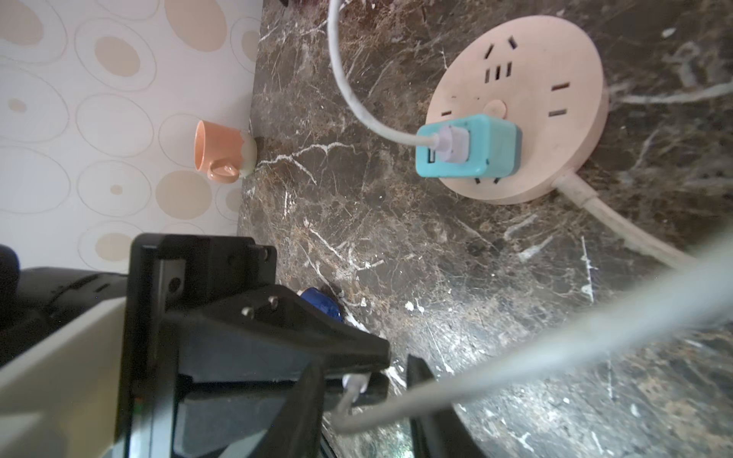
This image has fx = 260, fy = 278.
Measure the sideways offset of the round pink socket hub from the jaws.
right 9.0 centimetres
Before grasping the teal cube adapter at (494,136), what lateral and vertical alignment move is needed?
right 5.7 centimetres / up 7.1 centimetres
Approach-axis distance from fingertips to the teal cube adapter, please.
5.9 centimetres
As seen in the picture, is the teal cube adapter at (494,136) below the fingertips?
no
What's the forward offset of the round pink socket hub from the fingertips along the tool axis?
10.6 centimetres
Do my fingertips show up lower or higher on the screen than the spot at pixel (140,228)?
lower
